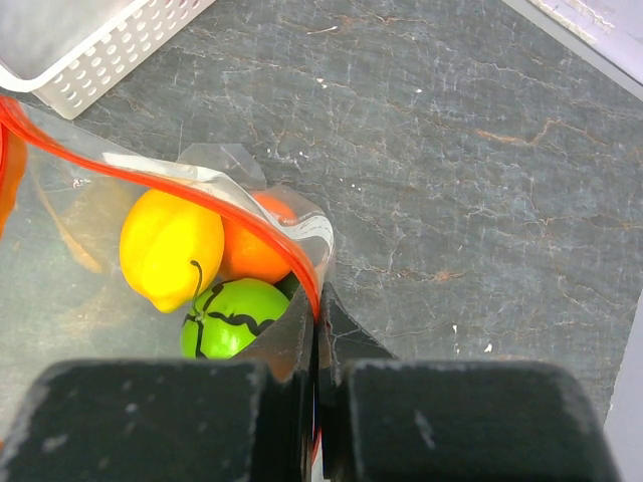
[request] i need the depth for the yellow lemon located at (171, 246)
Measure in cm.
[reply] It's about 23.8 centimetres away.
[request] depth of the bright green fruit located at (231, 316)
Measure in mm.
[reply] Roughly 246 millimetres from the viewpoint.
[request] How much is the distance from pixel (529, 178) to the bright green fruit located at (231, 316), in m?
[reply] The distance is about 0.382 metres.
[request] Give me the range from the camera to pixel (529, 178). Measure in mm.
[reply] 452 millimetres.
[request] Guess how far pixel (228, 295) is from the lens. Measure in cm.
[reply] 25.8 centimetres.
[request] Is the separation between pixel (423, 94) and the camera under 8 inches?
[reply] No
